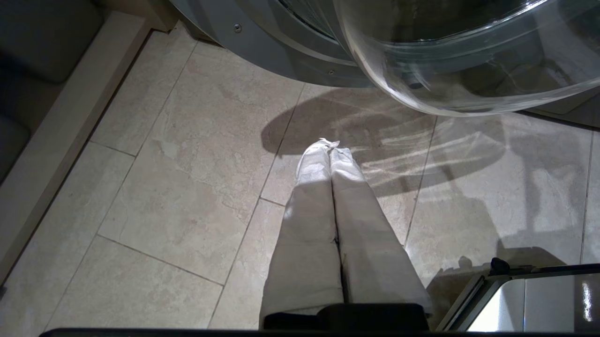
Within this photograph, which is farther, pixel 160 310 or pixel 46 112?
pixel 46 112

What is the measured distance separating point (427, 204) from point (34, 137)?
0.97 metres

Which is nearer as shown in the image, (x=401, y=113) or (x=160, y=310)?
(x=160, y=310)

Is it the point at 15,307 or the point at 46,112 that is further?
the point at 46,112

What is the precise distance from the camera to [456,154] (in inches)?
27.34

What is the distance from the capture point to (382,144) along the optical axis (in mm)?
717

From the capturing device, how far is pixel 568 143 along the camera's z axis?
0.68 metres

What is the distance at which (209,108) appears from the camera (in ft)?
2.58

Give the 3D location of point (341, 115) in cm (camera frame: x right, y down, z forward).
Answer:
(10.2, -14.2, 74.7)

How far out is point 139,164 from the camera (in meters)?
0.76

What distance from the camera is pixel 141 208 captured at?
2.376 ft

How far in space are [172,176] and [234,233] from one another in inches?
8.46

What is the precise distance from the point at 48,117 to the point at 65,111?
46 mm

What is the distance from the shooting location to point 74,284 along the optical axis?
686 mm

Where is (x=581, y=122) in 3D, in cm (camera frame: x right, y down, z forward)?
(62.3, -11.3, 66.6)

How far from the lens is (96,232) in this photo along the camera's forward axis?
28.27 inches

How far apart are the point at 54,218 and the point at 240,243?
0.47m

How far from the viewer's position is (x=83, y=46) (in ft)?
2.66

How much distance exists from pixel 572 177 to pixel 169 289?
91.4cm

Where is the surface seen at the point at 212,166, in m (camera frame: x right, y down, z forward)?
(-0.210, -0.018, 0.738)

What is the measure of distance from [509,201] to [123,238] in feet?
2.86
